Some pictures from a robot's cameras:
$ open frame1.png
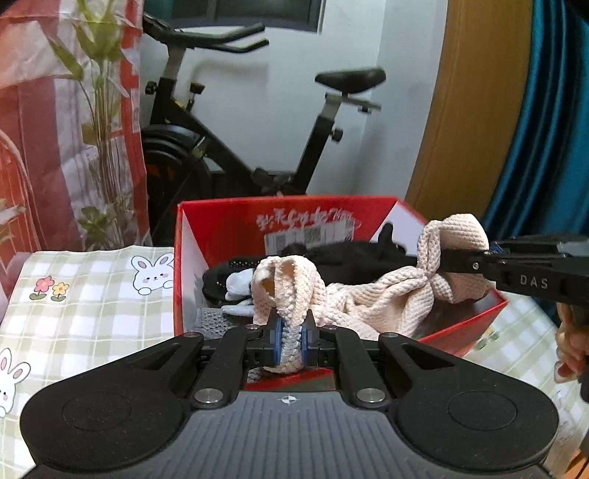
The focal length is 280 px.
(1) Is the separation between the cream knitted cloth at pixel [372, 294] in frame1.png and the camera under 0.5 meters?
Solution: Yes
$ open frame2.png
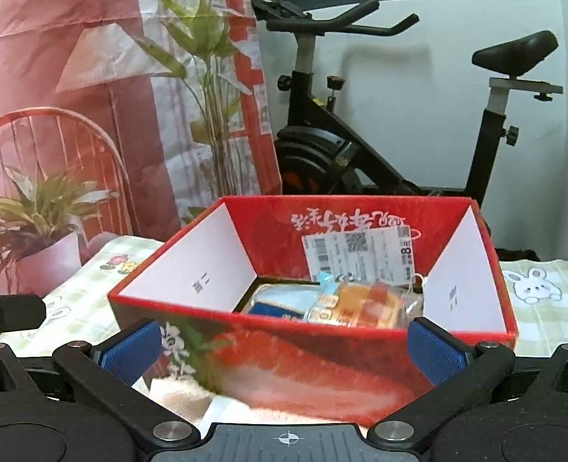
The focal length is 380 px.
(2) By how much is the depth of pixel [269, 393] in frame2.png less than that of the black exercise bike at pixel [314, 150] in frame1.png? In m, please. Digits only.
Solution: 0.681
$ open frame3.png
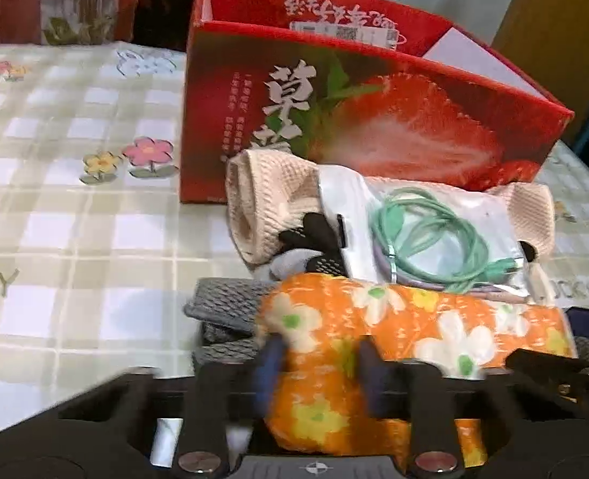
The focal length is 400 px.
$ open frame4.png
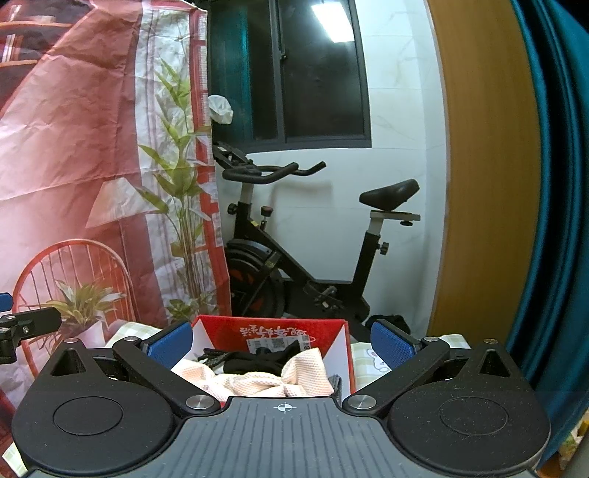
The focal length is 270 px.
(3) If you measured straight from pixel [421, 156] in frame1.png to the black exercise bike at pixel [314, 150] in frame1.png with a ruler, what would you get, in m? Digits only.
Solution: 0.396
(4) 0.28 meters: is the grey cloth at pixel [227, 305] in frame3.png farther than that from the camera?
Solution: No
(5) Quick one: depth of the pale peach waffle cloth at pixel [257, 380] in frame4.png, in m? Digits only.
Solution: 0.361
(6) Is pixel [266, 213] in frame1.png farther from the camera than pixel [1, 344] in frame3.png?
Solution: Yes
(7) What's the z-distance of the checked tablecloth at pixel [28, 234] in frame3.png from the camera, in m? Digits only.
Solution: 0.225
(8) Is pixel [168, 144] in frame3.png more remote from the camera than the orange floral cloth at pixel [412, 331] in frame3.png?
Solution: Yes
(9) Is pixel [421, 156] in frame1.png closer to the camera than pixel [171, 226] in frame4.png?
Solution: Yes
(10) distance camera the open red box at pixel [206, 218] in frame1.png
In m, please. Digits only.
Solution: 0.311
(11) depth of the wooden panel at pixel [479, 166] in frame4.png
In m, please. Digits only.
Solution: 0.552
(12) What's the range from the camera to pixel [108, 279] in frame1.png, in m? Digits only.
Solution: 0.345
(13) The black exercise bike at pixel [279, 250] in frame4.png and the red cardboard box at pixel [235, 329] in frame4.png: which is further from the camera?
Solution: black exercise bike
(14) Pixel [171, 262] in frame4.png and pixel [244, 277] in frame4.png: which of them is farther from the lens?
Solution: pixel [244, 277] in frame4.png
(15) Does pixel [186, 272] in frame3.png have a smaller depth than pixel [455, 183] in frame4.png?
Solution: Yes
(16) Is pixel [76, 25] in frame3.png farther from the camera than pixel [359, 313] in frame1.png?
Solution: Yes
